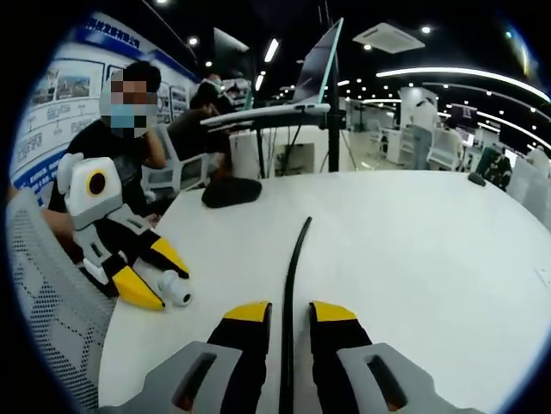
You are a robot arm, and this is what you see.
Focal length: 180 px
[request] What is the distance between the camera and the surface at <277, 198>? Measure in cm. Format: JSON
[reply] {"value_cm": 29.2}
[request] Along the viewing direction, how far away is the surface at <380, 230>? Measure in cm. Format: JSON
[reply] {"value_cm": 20.2}
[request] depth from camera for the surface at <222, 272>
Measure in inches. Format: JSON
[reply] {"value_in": 6.3}
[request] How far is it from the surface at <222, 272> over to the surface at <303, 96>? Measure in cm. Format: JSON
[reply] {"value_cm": 48.2}
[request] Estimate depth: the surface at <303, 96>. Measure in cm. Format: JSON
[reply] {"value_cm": 42.8}
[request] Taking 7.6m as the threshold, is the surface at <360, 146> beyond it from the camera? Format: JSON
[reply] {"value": false}
